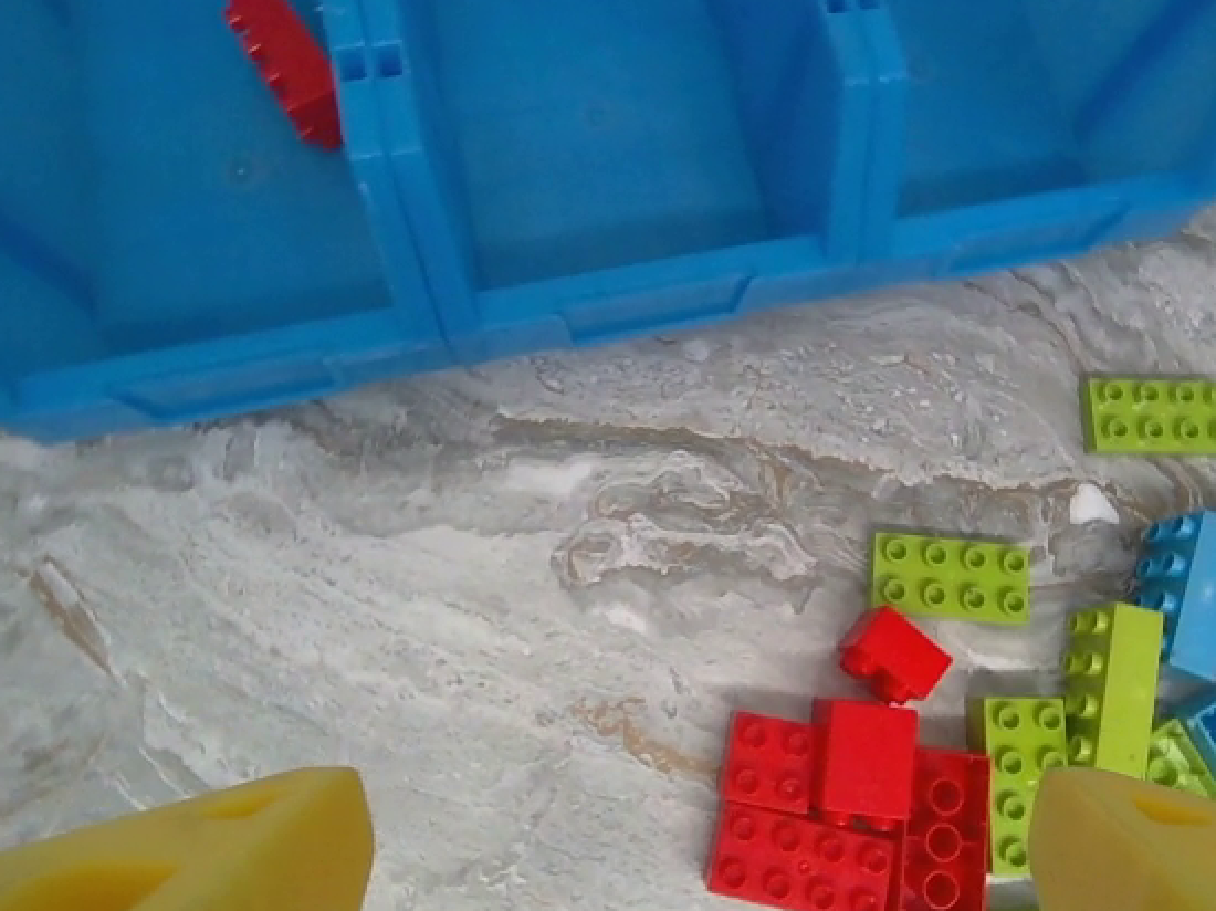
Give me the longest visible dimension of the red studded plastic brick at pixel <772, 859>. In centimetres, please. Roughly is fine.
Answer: Roughly 6 centimetres at its longest.
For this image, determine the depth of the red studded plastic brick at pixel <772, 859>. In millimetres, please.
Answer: The red studded plastic brick at pixel <772, 859> sits about 307 millimetres away.
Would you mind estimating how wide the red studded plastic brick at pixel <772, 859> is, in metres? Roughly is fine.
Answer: Approximately 0.03 metres.
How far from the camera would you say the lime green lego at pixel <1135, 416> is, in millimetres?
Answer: Its depth is about 367 millimetres.
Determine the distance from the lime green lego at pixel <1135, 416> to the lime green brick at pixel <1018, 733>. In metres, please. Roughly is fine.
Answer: roughly 0.15 metres
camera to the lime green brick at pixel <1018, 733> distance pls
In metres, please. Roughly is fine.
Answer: Its depth is about 0.32 metres.
